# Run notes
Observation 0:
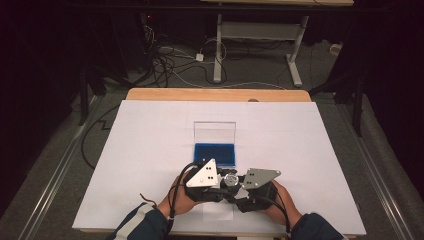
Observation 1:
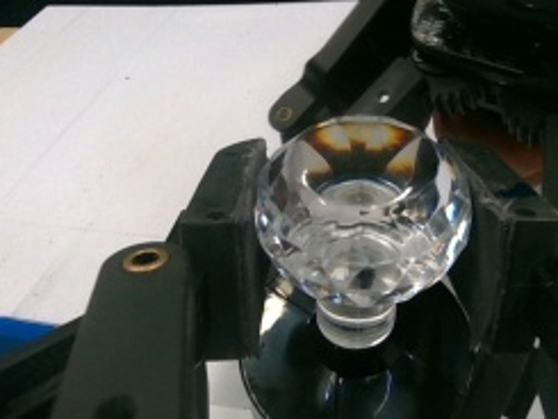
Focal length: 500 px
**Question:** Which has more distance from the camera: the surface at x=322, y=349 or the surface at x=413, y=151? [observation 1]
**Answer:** the surface at x=322, y=349

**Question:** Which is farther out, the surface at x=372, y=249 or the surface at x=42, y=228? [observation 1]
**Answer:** the surface at x=42, y=228

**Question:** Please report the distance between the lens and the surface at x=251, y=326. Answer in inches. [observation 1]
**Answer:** 3.3 in

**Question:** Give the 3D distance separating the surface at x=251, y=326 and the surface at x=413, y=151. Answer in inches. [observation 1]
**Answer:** 1.6 in

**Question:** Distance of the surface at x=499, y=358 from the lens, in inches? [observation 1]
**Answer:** 4.1 in

